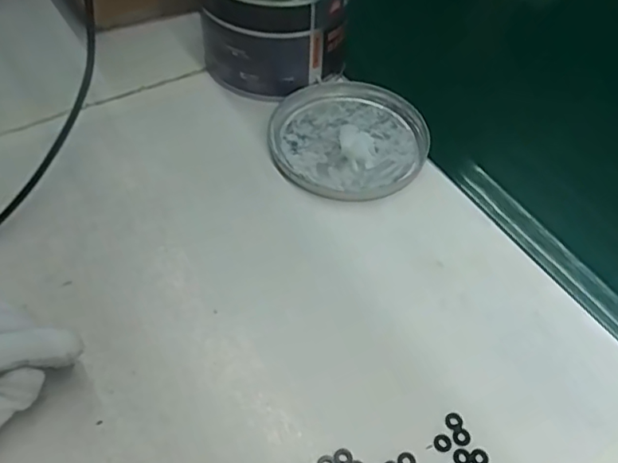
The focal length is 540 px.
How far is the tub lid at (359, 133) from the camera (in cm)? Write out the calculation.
Edges: (267, 140), (430, 140)
Physical size ≈ 13.8 cm
Size in pixels = 430 - 267 = 163 px
Depth = focal length × physical size / size in pixels = 540 × 13.8 / 163 = 45.7 cm
